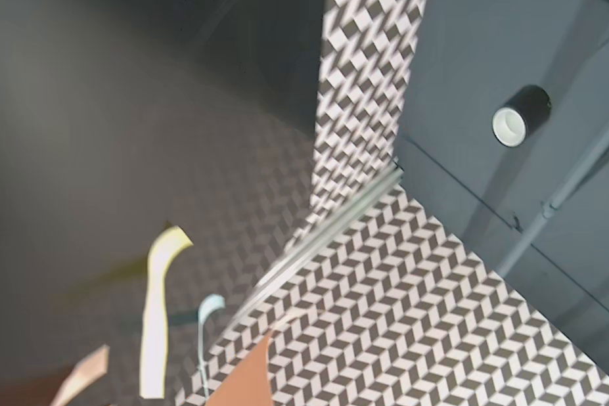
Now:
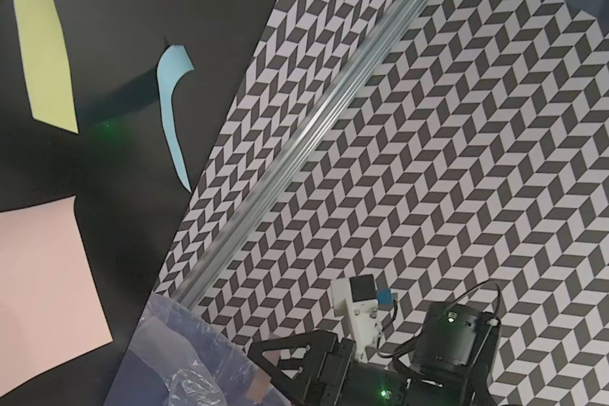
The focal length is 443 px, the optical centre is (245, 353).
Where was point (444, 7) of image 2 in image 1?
[377, 219]
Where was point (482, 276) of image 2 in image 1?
out of view
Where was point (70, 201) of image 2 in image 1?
[109, 404]
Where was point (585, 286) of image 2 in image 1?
out of view
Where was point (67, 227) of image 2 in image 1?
out of view
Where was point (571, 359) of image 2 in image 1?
out of view
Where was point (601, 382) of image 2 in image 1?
out of view
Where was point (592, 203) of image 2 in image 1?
[475, 398]
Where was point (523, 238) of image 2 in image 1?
out of view
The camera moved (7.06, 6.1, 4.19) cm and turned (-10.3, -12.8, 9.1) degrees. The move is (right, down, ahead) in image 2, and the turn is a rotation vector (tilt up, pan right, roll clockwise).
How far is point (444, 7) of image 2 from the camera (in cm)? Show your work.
In image 1: (377, 219)
Lens distortion: small, but non-square pixels can throw off triangulation
Depth ≈ 65.3 cm
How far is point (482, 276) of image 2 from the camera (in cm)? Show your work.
In image 1: out of view, so can't triangulate
Depth ≈ 63.0 cm
